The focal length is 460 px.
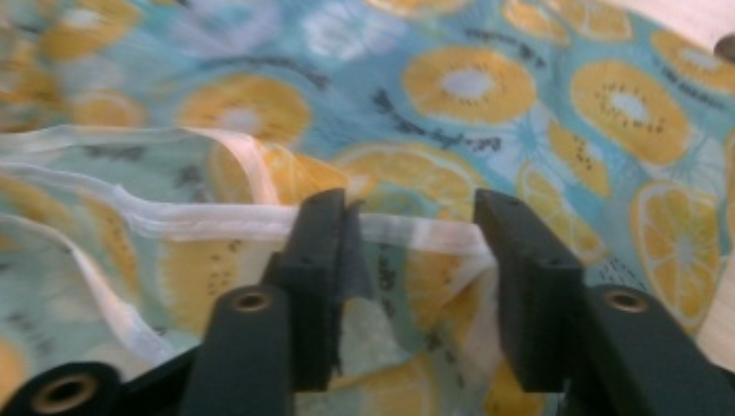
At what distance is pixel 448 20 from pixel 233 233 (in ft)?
0.40

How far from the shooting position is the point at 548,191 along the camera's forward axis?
13.6cm

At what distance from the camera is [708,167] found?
159 mm

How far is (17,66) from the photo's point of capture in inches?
7.50

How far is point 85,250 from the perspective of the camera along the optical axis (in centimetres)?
15.7

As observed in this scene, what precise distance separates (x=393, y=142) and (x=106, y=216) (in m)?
0.10

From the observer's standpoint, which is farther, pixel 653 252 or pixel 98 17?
pixel 98 17

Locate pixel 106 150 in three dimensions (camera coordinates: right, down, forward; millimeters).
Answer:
(-95, -21, 165)

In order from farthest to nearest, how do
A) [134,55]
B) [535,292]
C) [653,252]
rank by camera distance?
[134,55], [653,252], [535,292]

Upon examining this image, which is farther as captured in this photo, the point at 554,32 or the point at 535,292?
the point at 554,32

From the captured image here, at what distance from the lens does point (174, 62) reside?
18.0 centimetres

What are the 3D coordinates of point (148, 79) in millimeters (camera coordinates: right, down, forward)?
(-86, -51, 178)

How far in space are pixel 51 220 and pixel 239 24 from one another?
0.10 meters

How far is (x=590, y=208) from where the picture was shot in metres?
0.14

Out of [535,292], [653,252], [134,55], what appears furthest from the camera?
[134,55]

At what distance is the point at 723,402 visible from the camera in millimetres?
50

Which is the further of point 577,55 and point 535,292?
point 577,55

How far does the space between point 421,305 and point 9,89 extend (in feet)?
0.64

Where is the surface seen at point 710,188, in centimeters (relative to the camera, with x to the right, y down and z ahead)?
(11.8, -0.7, 15.6)

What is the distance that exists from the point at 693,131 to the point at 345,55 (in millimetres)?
131

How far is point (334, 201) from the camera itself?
100 mm

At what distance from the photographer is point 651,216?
14.3 cm

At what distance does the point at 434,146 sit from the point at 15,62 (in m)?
0.18
